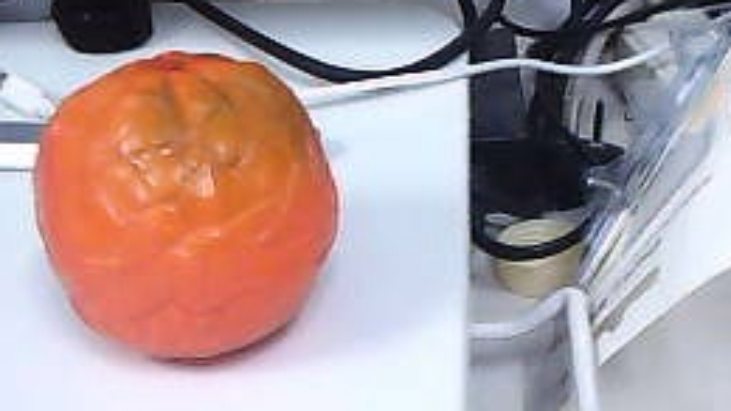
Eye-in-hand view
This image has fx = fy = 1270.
Would the orange at (184, 204) sit on the left once the photo is rotated through 180 degrees?
Options: no | yes
no
Taking x to grow rightward, would the offset dx = x_centre - x_object for the orange at (184, 204) be positive or negative?
Options: positive | negative
positive
